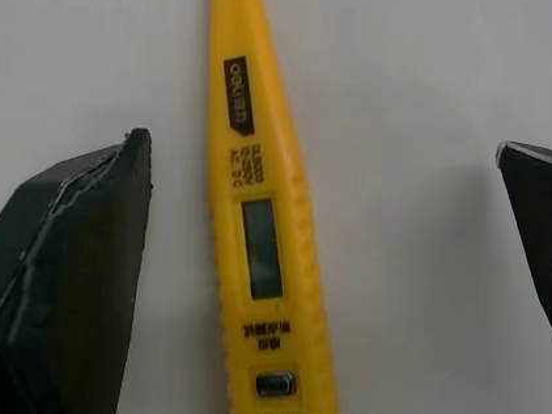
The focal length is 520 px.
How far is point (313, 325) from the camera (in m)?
0.089
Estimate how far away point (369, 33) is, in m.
0.111
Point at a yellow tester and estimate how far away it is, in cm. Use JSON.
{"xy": [253, 219], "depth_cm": 9.3}
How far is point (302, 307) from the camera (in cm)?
8.9
